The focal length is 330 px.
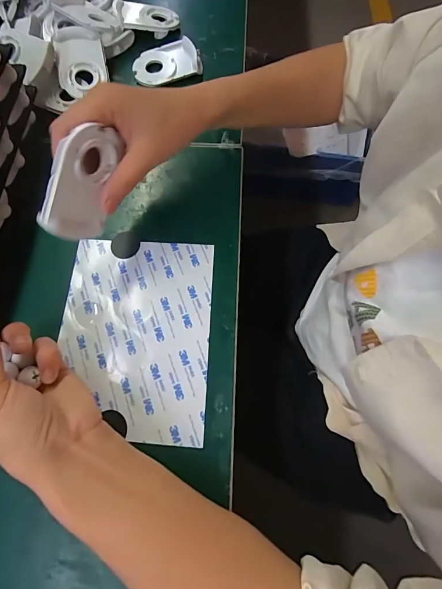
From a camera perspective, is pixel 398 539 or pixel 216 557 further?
pixel 398 539

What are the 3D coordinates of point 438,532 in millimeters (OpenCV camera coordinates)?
(140, 151, 254)

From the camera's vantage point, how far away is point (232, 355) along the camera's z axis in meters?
0.305

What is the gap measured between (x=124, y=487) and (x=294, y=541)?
1.015 feet

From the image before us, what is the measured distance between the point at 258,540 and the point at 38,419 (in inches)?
6.82

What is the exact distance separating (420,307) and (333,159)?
91.9cm

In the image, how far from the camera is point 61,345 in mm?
308

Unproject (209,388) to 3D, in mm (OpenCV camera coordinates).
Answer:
(-12, 76, 299)

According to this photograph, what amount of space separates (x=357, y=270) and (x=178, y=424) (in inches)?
7.96

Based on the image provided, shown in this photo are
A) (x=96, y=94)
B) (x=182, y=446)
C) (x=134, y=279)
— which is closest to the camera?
(x=96, y=94)

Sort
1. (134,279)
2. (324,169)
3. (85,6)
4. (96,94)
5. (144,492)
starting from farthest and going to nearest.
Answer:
(324,169) → (85,6) → (134,279) → (144,492) → (96,94)

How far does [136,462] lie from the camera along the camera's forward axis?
243mm

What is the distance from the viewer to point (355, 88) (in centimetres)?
30.6

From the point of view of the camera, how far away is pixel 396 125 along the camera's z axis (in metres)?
0.254

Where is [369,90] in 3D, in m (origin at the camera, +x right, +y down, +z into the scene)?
(0.142, -0.198, 0.303)

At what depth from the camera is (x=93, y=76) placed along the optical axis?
36.3 centimetres

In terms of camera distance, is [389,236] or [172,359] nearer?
[389,236]

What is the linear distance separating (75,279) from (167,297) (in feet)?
0.303

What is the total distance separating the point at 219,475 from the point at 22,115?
401 millimetres

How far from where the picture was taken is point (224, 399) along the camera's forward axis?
29.7 centimetres

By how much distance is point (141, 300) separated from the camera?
315 millimetres

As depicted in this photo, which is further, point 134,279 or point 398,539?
point 398,539

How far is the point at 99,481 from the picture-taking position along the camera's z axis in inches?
8.72
